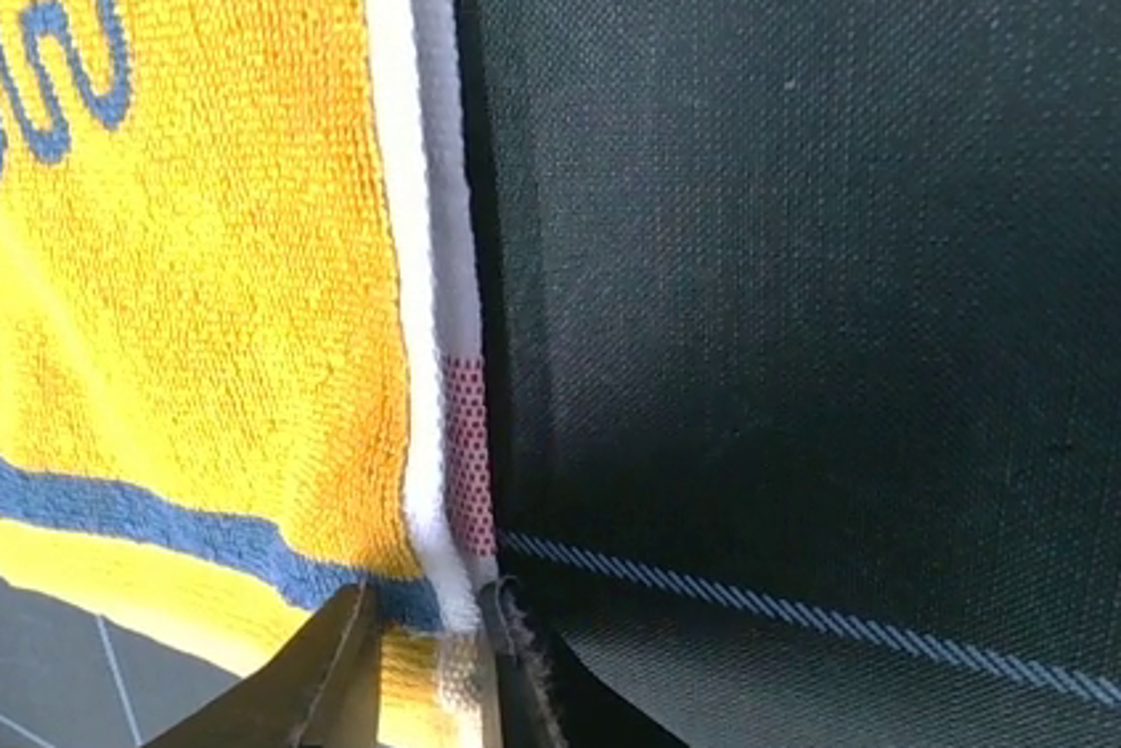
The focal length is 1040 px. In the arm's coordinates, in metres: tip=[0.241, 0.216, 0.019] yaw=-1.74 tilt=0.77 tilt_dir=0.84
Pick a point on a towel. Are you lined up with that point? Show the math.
Towel: at (62, 152)
Going straight down, the gripper lands at: (427, 614)
Error right in the picture ≈ -0.069 m
Error up in the picture ≈ 0.057 m
Picture right, in the arm's axes = (cos(yaw), sin(yaw)) = (cos(-1.74), sin(-1.74)) = (-0.168, -0.986)
Picture up, in the arm's axes = (-sin(yaw), cos(yaw)) = (0.986, -0.168)
Move = error right · picture right + error up · picture up = -0.069 · (-0.168, -0.986) + 0.057 · (0.986, -0.168) = (0.068, 0.058) m
New position = tip + move = (0.241, 0.216) + (0.068, 0.058) = (0.309, 0.274) m
Length of the move = √(0.068² + 0.058²) = 0.089 m
Lined up (within 0.02 m)? 0.089 ≥ 0.02, so no
